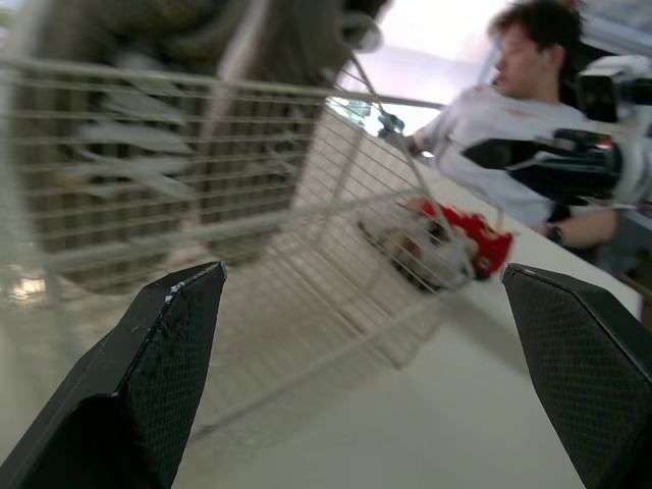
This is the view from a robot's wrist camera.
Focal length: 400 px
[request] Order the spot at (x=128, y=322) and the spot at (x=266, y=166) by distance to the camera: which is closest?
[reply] The spot at (x=128, y=322).
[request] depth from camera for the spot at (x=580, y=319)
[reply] 0.072 m.
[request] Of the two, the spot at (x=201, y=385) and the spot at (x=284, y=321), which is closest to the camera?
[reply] The spot at (x=201, y=385).
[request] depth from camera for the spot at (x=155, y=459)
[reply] 0.063 m.
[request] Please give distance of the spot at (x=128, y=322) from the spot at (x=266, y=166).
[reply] 0.227 m.
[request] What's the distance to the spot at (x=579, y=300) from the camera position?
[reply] 0.073 m.
